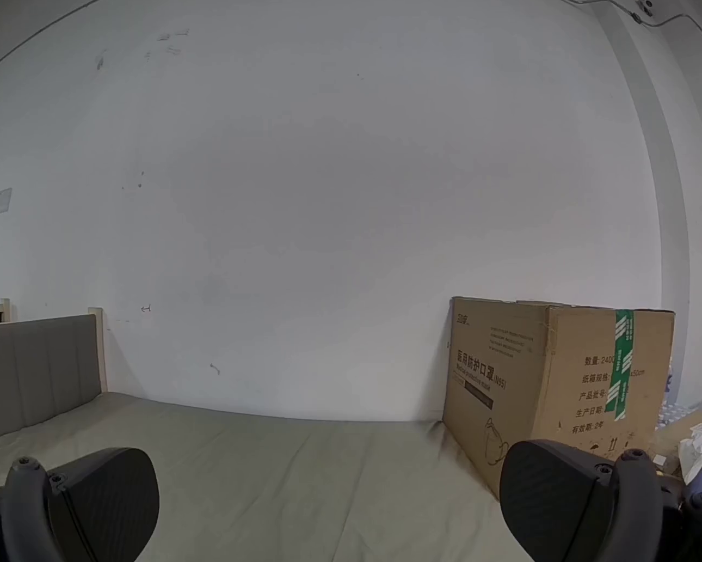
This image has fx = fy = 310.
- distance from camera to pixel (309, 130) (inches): 46.3
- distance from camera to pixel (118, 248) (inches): 44.0
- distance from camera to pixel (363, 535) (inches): 19.5
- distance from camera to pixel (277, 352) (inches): 44.9
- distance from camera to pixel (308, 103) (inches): 46.4
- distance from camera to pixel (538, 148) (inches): 47.9
